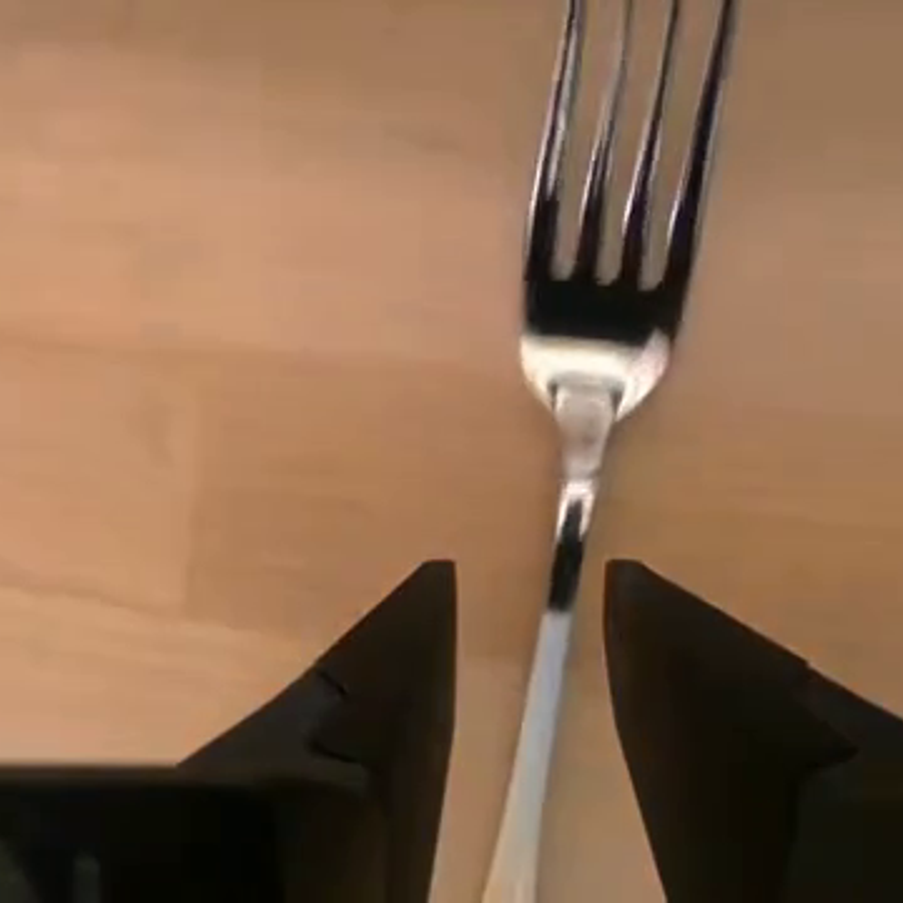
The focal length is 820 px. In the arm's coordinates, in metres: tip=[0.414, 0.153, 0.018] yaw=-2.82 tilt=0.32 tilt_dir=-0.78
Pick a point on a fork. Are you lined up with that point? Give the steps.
Fork: at (598, 322)
Going straight down, the gripper lands at: (546, 563)
Error right in the image ≈ 0.008 m
Error up in the image ≈ 0.037 m
Image right, in the arm's axes = (cos(yaw), sin(yaw)) = (cos(-2.82), sin(-2.82)) = (-0.949, -0.316)
Image up, in the arm's axes = (-sin(yaw), cos(yaw)) = (0.316, -0.949)
Move = error right × image right + error up × image up = 0.008 × (-0.949, -0.316) + 0.037 × (0.316, -0.949) = (0.004, -0.038) m
New position = tip + move = (0.414, 0.153) + (0.004, -0.038) = (0.418, 0.115) m
Length of the move = √(0.004² + (-0.038)²) = 0.038 m
Lined up (within 0.02 m)? 0.038 ≥ 0.02, so no
